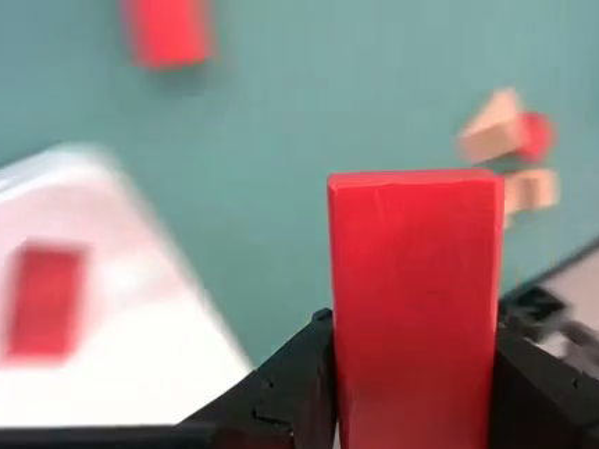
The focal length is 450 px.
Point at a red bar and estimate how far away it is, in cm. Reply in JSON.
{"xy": [413, 220], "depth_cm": 7.4}
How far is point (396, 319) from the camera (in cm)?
8.0
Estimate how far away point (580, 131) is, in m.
0.40
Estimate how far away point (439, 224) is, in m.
0.07
